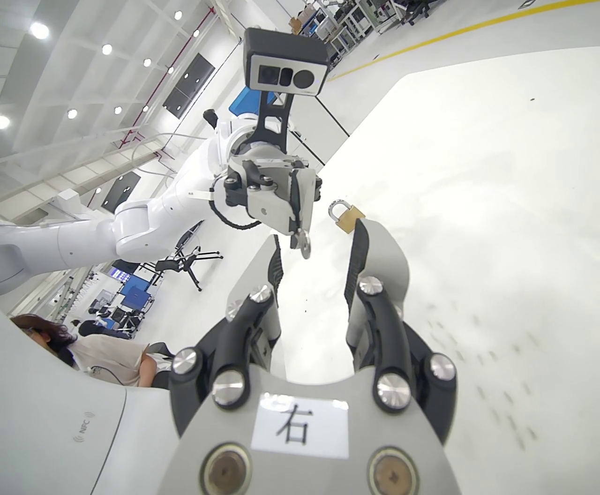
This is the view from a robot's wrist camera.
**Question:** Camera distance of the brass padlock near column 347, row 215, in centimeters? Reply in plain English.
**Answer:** About 39.0 centimetres from the camera.

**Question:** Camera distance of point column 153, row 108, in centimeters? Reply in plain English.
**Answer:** About 529.4 centimetres from the camera.

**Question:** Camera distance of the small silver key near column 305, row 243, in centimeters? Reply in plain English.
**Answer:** About 16.1 centimetres from the camera.

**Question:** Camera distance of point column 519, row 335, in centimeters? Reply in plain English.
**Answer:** About 15.9 centimetres from the camera.

